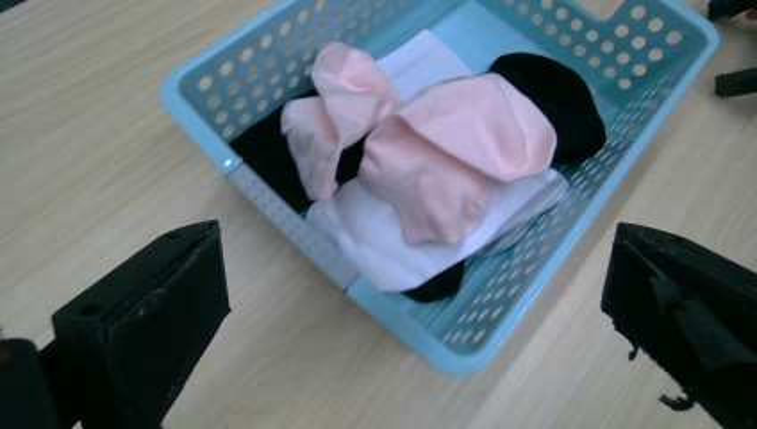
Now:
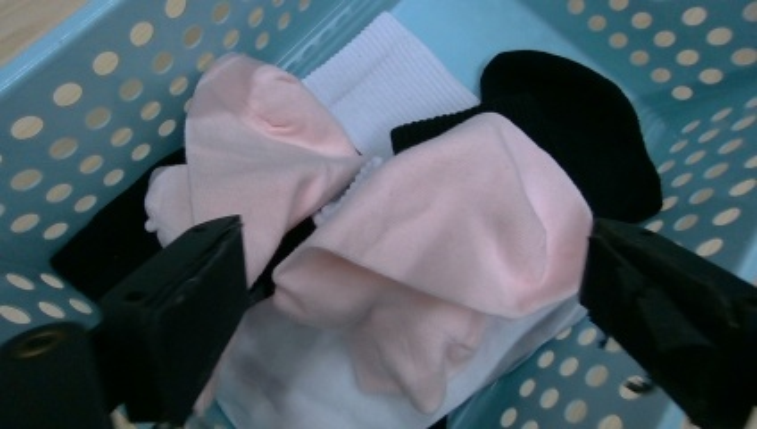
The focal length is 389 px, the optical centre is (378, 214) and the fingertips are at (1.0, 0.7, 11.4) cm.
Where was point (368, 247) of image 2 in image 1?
[421, 123]
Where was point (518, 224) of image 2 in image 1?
[507, 129]
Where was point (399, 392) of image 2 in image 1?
[433, 235]
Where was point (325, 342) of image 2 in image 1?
[385, 212]
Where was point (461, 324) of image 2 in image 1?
[474, 187]
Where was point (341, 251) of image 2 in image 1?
[407, 119]
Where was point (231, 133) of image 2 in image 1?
[334, 84]
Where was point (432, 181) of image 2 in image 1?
[457, 98]
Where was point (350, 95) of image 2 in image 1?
[403, 75]
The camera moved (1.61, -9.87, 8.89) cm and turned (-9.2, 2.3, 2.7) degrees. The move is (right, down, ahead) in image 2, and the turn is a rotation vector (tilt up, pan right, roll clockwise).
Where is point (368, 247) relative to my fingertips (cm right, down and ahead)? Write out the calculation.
Same point in image 1: (421, 123)
Lens distortion: small
With the camera's turn undone = (421, 123) rotated by (9.2, -2.3, -2.7) degrees = (401, 53)
Shift in y = 53 - 247 = -194 px
Pixels from centre = 53 - 214 = -161 px
Depth = (focal length * move down - pixels from centre * move ahead) / shift = (389 * (-9.87) - (-161) * 8.89) / (-194) = (-3839.43 - (-1431.29)) / (-194) = -2408.14 / (-194) = 12.4 cm
Right of the camera = (x - centre x) * depth / focal length = (368 - 378) * 12.4 / 389 = -0.3 cm
Down from the camera = (y - centre y) * depth / focal length = (247 - 214) * 12.4 / 389 = 1.1 cm
From the fingertips = (right, down, depth) - fingertips = (-0.3, 1.1, 12.4) - (1.0, 0.7, 11.4) = (-1.3, 0.4, 1.0) cm
Between the fingers? maybe
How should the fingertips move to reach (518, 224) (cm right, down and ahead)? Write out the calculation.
Same point in image 1: (507, 129)
Lens distortion: small
With the camera's turn undone = (507, 129) rotated by (9.2, -2.3, -2.7) degrees = (490, 56)
Shift in y = 56 - 224 = -168 px
Pixels from centre = 56 - 214 = -158 px
Depth = (focal length * move down - pixels from centre * move ahead) / shift = (389 * (-9.87) - (-158) * 8.89) / (-168) = (-3839.43 - (-1404.62)) / (-168) = -2434.81 / (-168) = 14.5 cm
Right of the camera = (x - centre x) * depth / focal length = (518 - 378) * 14.5 / 389 = 5.2 cm
Down from the camera = (y - centre y) * depth / focal length = (224 - 214) * 14.5 / 389 = 0.4 cm
From the fingertips = (right, down, depth) - fingertips = (5.2, 0.4, 14.5) - (1.0, 0.7, 11.4) = (4.2, -0.3, 3.1) cm
Between the fingers? no
